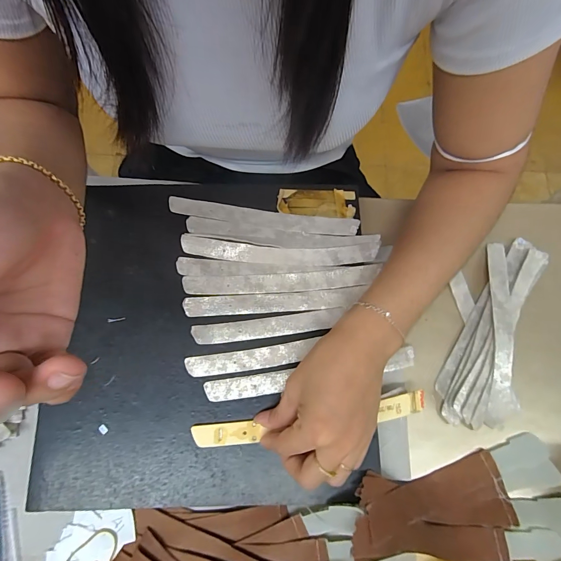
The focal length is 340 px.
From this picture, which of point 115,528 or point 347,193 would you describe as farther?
point 347,193

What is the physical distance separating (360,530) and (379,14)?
1.146ft

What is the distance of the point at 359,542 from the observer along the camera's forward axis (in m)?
0.25

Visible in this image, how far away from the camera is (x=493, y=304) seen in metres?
0.34

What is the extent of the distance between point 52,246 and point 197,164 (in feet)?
0.78

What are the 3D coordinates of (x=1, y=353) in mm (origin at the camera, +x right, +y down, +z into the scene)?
(-128, 33, 156)

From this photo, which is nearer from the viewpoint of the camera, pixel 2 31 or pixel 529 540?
pixel 2 31

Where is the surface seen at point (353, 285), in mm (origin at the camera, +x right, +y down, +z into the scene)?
(72, 5, 335)

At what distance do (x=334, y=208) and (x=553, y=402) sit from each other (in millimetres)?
287

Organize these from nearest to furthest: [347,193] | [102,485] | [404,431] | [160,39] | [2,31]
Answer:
[160,39]
[2,31]
[102,485]
[404,431]
[347,193]

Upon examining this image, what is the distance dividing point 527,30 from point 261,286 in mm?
261

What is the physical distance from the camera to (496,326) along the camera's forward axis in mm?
333

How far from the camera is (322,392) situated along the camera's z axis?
240 millimetres

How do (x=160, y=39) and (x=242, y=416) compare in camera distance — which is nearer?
(x=160, y=39)

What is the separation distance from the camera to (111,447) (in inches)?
11.55

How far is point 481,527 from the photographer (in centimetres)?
29.2

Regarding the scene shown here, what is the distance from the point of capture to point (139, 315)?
1.065 feet

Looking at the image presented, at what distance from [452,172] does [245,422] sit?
0.965 feet

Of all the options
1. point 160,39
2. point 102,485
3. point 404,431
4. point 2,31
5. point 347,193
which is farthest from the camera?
point 347,193

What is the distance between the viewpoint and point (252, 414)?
30.5 centimetres

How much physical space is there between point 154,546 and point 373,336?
0.25 meters

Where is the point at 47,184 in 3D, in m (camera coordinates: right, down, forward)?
(-0.141, -0.058, 0.205)

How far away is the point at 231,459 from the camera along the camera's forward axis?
0.29m
